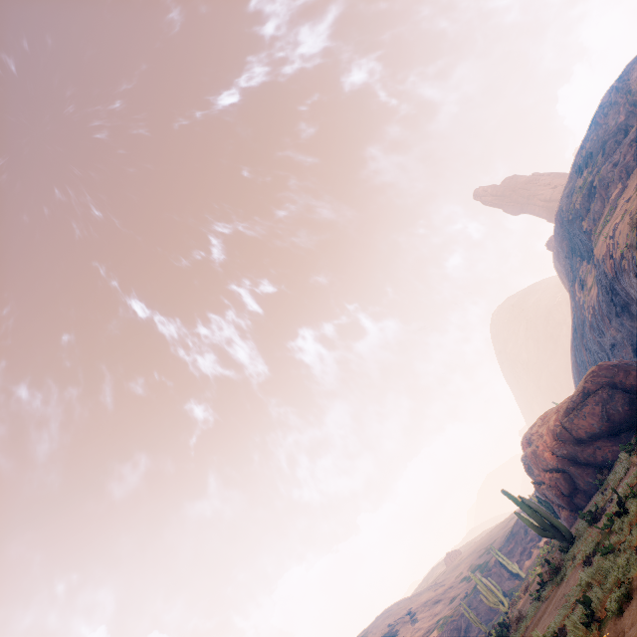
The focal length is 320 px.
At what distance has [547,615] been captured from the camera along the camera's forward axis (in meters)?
9.58

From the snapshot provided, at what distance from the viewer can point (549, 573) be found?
12039 millimetres

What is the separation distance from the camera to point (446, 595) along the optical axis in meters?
58.4

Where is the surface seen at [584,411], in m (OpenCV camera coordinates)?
(16.68, 5.83, 19.95)

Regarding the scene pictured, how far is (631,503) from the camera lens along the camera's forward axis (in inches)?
300

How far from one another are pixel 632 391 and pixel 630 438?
273 centimetres

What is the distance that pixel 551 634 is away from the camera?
7.57 m

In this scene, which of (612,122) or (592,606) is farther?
(612,122)

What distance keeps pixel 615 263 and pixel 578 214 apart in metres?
27.9

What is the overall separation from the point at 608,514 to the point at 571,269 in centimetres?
6758

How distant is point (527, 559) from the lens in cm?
4928

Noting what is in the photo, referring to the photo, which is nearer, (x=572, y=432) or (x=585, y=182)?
(x=572, y=432)

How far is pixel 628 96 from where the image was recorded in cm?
4619

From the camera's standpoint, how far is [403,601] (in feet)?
224

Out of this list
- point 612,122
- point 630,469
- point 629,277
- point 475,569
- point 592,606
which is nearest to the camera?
point 592,606

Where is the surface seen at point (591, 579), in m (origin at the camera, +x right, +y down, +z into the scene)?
(5.35, 5.11, 6.23)

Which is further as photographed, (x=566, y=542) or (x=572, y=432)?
(x=572, y=432)

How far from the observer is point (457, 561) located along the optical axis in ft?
246

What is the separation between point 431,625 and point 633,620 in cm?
6738

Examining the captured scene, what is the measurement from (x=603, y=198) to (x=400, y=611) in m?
80.0

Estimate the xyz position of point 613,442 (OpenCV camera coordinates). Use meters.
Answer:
(17.30, 7.26, 18.67)

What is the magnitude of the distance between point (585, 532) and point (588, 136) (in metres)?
71.9

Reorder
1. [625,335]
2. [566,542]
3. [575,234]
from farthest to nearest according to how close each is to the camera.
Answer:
[575,234], [625,335], [566,542]
